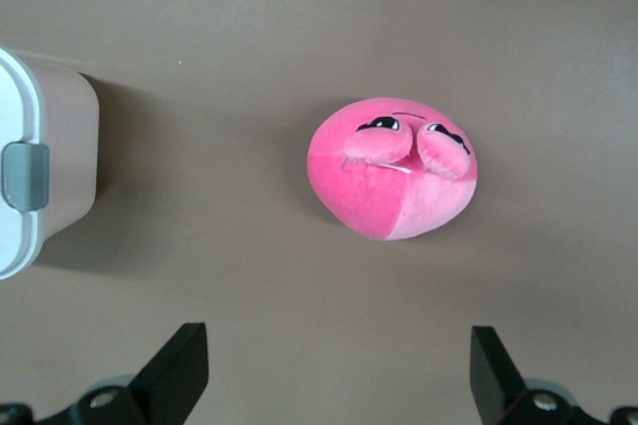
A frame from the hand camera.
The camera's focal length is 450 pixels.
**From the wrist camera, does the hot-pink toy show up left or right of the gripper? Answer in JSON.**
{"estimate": "right"}

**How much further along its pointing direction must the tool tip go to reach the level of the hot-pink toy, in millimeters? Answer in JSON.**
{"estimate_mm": 256}

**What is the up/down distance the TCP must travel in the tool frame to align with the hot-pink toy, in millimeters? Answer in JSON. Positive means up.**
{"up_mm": 38}

